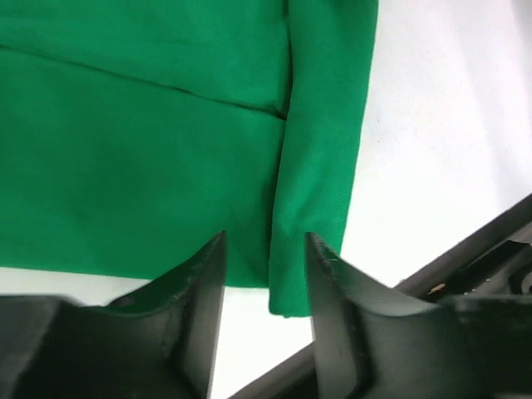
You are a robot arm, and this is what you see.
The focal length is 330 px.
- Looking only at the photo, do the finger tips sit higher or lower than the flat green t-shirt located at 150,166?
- lower
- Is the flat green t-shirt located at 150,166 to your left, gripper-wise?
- yep
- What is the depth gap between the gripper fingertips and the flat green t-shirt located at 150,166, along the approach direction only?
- 3.9 centimeters
